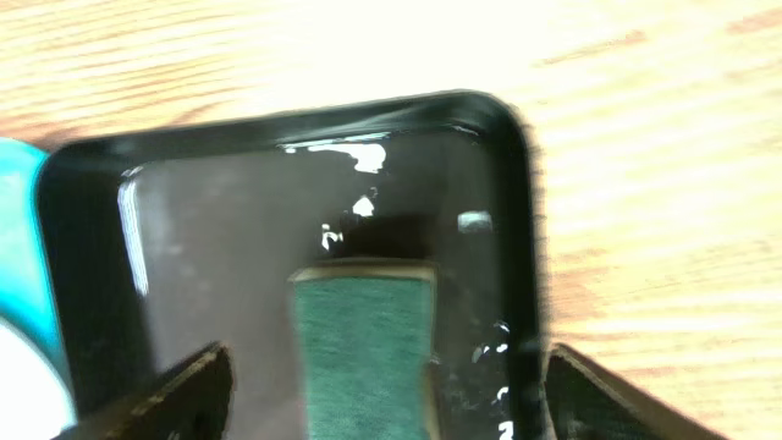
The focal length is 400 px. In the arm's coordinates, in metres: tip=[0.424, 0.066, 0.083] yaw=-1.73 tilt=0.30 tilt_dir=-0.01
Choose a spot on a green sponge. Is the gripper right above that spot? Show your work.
Green sponge: pixel (364, 301)
Spot straight below the gripper: (395, 289)
Error right in the image ≈ -0.011 m
Error up in the image ≈ -0.005 m
Image right, in the arm's axes = (cos(yaw), sin(yaw)) = (cos(-1.73), sin(-1.73)) = (-0.159, -0.987)
Image up, in the arm's axes = (-sin(yaw), cos(yaw)) = (0.987, -0.159)
Move = error right · image right + error up · image up = -0.011 · (-0.159, -0.987) + (-0.005) · (0.987, -0.159) = (-0.003, 0.012) m
Target = tip + move = (0.424, 0.066) + (-0.003, 0.012) = (0.421, 0.078) m
Distance to move = √((-0.003)² + 0.012²) = 0.012 m
Lined up (within 0.02 m)? 0.012 < 0.02, so yes
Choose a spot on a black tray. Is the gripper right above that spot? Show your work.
Black tray: pixel (188, 213)
Spot straight below the gripper: (395, 289)
Error right in the image ≈ -0.098 m
Error up in the image ≈ 0.026 m
Image right, in the arm's axes = (cos(yaw), sin(yaw)) = (cos(-1.73), sin(-1.73)) = (-0.159, -0.987)
Image up, in the arm's axes = (-sin(yaw), cos(yaw)) = (0.987, -0.159)
Move = error right · image right + error up · image up = -0.098 · (-0.159, -0.987) + 0.026 · (0.987, -0.159) = (0.041, 0.093) m
Target = tip + move = (0.424, 0.066) + (0.041, 0.093) = (0.465, 0.159) m
Distance to move = √(0.041² + 0.093²) = 0.102 m
Lined up (within 0.02 m)? 0.102 ≥ 0.02, so no
